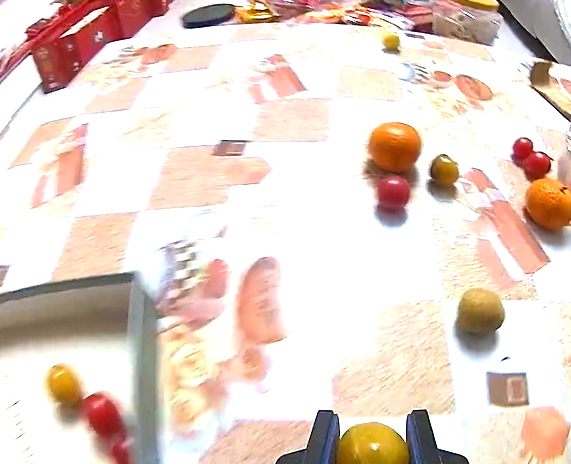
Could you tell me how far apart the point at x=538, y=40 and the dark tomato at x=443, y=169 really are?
I'd say 213.4 centimetres.
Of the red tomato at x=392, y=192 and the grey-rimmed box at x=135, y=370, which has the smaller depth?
The closer one is the grey-rimmed box.
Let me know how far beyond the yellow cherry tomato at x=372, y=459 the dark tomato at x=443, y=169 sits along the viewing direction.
My estimate is 15.5 centimetres.
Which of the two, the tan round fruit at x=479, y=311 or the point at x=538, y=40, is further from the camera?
The point at x=538, y=40 is farther.
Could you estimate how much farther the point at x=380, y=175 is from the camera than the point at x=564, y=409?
The point at x=380, y=175 is 11.4 centimetres farther back.
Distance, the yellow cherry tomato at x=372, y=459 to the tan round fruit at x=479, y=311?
Close to 11.5 centimetres.
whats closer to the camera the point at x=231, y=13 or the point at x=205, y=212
The point at x=205, y=212, I think.
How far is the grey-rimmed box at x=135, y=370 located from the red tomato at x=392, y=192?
approx 17.3 centimetres
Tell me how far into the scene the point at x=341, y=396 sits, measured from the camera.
17.3 centimetres, roughly.
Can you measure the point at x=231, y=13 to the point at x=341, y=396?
That's roughly 62.4 centimetres.
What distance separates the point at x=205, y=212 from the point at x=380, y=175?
~12.1 centimetres
